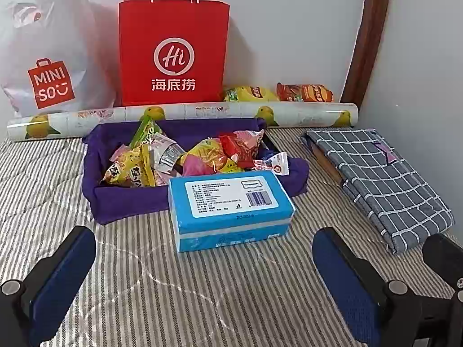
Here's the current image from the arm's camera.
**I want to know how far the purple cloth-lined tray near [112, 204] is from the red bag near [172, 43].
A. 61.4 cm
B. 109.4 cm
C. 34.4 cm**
C

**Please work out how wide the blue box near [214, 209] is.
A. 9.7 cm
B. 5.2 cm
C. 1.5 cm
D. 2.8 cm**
A

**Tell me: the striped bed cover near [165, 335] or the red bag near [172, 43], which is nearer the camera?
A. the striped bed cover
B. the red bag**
A

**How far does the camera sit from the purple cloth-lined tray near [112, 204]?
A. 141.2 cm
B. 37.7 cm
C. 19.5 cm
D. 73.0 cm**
B

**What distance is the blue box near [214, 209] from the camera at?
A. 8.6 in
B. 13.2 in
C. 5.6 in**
B

